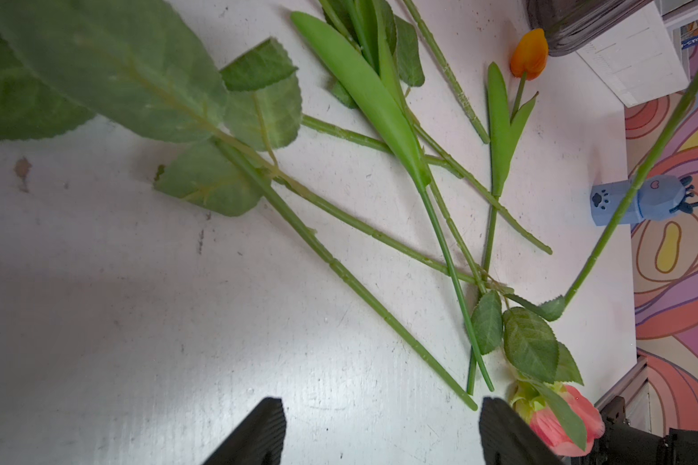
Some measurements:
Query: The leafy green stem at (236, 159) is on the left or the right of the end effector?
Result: left
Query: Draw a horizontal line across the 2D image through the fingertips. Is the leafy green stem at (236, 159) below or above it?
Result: above
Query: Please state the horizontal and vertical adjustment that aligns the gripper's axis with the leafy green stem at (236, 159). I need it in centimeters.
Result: left 6.0cm, then up 6.1cm
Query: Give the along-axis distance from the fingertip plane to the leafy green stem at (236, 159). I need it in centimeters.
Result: roughly 6.6cm
